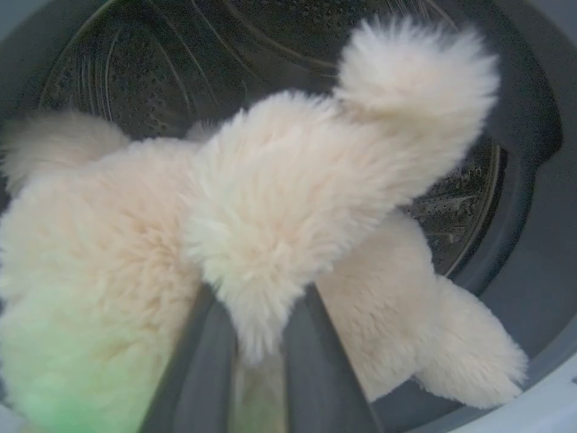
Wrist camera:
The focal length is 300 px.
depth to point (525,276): 186 millimetres
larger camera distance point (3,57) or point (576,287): Point (576,287)
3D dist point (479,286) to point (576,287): 70 millimetres
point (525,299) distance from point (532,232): 41 millimetres
